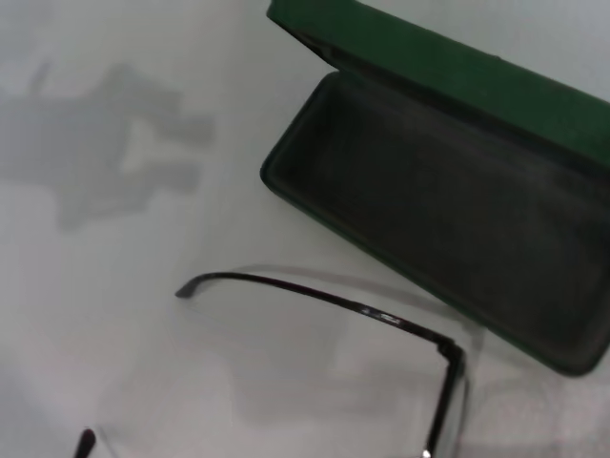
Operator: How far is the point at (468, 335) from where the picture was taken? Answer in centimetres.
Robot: approx. 21.3 cm
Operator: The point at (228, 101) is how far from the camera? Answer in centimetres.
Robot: approx. 28.1 cm
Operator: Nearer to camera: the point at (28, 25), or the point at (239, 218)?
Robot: the point at (239, 218)
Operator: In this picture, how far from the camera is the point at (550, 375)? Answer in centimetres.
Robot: approx. 20.1 cm
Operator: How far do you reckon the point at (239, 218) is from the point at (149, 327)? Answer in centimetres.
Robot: approx. 6.2 cm
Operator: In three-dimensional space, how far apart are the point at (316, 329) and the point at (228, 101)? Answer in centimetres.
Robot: approx. 12.2 cm
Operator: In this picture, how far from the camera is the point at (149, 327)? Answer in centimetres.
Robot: approx. 25.4 cm
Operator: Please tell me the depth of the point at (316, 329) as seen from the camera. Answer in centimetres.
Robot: approx. 23.1 cm
